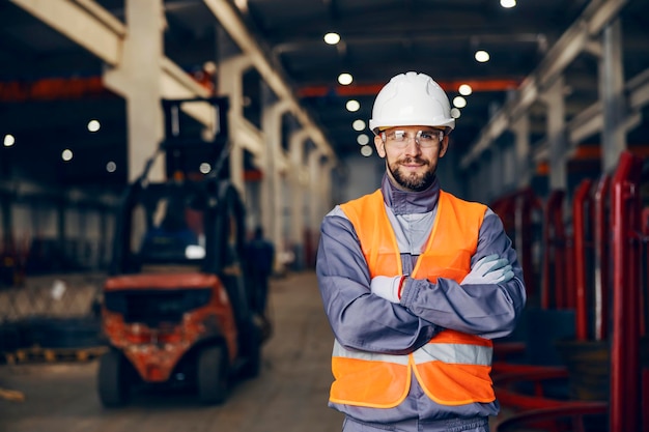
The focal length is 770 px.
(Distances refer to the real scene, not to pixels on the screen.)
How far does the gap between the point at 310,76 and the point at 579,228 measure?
15.8 metres

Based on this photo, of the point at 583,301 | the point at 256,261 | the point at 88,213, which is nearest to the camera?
the point at 583,301

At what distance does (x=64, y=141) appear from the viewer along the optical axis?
13844 mm

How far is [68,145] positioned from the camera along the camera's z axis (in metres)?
10.1

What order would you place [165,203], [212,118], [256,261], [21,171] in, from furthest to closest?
[21,171] > [212,118] > [256,261] > [165,203]

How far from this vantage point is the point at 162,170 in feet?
45.1

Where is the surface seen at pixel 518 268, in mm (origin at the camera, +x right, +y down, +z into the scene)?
(673, 183, 2672)

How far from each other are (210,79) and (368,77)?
41.4 feet

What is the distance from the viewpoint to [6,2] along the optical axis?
1017cm

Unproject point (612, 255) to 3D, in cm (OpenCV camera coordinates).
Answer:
(164, 22, 440)

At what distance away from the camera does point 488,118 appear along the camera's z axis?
33906 millimetres

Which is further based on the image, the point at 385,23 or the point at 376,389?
the point at 385,23

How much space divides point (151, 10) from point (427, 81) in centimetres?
1164

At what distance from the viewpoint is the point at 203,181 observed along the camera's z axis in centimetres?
776

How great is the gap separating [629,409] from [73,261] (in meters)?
35.1

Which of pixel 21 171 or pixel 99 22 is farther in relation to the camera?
pixel 21 171

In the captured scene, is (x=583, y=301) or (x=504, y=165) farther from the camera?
(x=504, y=165)

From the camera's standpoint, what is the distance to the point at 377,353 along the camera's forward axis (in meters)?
2.51

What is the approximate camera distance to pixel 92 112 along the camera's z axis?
69.0 feet

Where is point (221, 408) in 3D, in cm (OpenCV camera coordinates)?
(-98, 183, 733)

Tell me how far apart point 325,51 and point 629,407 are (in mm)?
12760

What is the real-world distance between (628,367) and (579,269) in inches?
71.7

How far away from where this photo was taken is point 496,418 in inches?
260
